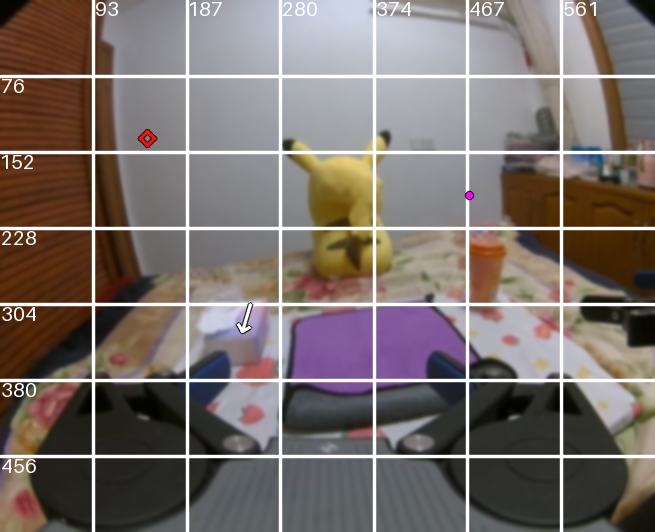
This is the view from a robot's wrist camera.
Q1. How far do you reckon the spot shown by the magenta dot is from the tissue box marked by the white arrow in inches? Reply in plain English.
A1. As the crow flies, the spot shown by the magenta dot to the tissue box marked by the white arrow is 73.8 inches.

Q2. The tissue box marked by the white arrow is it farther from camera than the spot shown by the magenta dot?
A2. No

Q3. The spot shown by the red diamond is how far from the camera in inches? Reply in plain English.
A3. The spot shown by the red diamond sits 62.9 inches from the camera.

